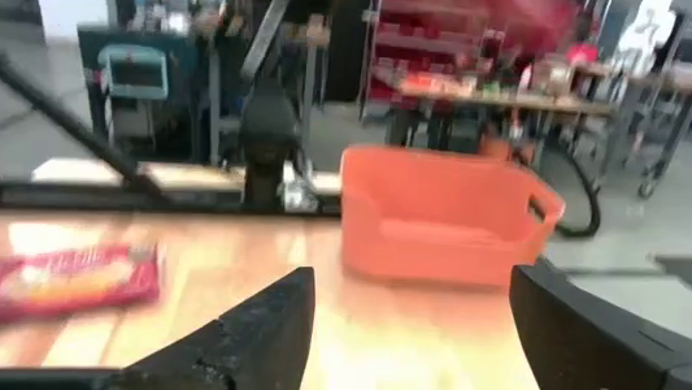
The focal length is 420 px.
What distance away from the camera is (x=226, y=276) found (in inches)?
19.22

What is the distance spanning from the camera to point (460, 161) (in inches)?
24.56

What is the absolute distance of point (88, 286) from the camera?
1.389 ft

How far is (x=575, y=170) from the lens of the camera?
326.1 centimetres

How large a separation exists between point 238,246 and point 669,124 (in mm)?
4029

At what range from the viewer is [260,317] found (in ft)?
0.244

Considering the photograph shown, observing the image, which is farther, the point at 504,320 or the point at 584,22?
the point at 584,22

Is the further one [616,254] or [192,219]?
[616,254]

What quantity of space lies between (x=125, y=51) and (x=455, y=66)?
2265 mm

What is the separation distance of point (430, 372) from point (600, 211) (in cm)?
319.1

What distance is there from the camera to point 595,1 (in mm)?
3889

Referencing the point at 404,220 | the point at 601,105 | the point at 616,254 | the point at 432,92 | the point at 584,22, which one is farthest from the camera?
the point at 584,22

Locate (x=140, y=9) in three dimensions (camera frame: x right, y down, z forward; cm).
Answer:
(-112.7, -102.0, 241.3)

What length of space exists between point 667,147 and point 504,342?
3.908 meters

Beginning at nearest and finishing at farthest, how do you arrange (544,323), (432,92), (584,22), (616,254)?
(544,323) < (616,254) < (432,92) < (584,22)

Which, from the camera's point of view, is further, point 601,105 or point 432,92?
point 601,105

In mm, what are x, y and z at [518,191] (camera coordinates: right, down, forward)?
(252, -5, 598)

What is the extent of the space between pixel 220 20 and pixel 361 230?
224.7 cm

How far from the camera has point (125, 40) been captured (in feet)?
7.392

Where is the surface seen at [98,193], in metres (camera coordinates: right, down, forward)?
(-0.344, -0.002, 0.603)

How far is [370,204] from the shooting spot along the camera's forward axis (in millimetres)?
459

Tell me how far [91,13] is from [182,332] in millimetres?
4334

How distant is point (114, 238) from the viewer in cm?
53.4
